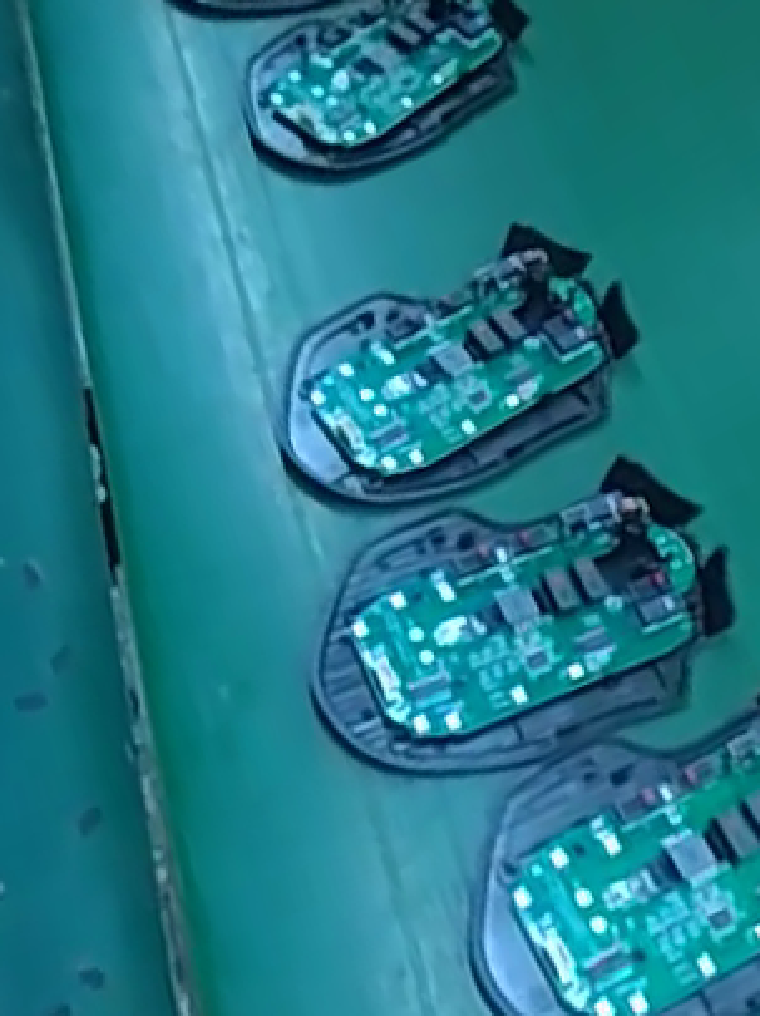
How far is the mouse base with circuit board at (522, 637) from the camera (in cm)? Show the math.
Edge pixels: (312, 693), (727, 564)
Real size ≈ 12.0 cm
Apparent size = sqrt((727 - 312)^2 + (693 - 564)^2) = 435 px
Focal length ≈ 1410 px
Distance = focal length * real size / apparent size = 1410 * 12.0 / 435 = 38.9 cm
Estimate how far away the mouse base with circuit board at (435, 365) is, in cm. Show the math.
Edge pixels: (281, 456), (622, 290)
Real size ≈ 11.7 cm
Apparent size = sqrt((622 - 281)^2 + (456 - 290)^2) = 379 px
Distance = focal length * real size / apparent size = 1410 * 11.7 / 379 = 43.5 cm
